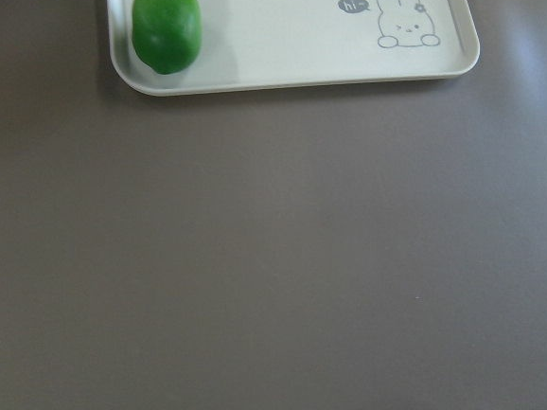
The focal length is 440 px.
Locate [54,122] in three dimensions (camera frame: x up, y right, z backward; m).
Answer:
(0.058, -0.155, -0.311)

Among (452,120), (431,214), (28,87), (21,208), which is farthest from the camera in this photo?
(452,120)

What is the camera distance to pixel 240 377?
29.3cm

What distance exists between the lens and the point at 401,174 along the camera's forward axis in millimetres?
352

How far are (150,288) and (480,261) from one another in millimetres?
250

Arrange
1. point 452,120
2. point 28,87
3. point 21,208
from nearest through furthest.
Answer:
point 21,208 < point 28,87 < point 452,120

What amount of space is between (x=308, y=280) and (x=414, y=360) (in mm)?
95

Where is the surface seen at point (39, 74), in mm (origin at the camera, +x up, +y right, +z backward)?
(95, -170, -317)

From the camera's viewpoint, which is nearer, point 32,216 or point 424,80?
point 32,216

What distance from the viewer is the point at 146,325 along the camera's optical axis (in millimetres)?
290

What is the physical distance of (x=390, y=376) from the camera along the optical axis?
12.26 inches

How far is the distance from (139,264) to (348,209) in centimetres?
15.7

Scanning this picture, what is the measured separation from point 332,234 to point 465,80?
189mm

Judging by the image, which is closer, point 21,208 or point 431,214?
point 21,208

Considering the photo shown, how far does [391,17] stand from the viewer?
0.386 m

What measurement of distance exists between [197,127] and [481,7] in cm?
29.3

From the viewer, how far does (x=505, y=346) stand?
0.333 meters

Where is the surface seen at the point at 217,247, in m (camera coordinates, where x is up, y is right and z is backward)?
(-0.030, -0.040, -0.311)

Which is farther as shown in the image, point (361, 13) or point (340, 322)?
point (361, 13)

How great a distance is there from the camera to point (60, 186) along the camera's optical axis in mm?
301

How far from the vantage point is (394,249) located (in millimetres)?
335

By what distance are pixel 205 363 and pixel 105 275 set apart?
0.089 m

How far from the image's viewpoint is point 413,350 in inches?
12.56
